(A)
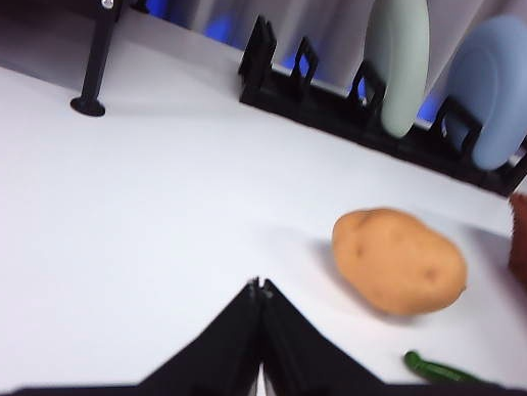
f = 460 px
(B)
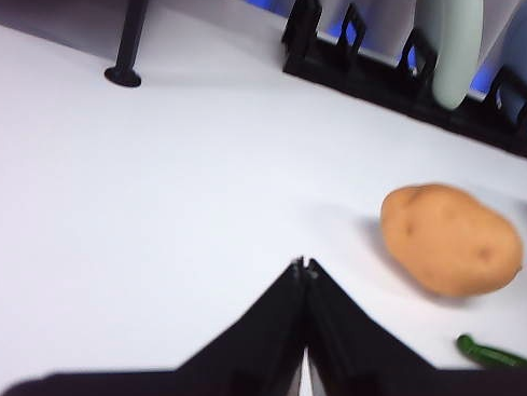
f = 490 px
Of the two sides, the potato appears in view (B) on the right.
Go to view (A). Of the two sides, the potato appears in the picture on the right.
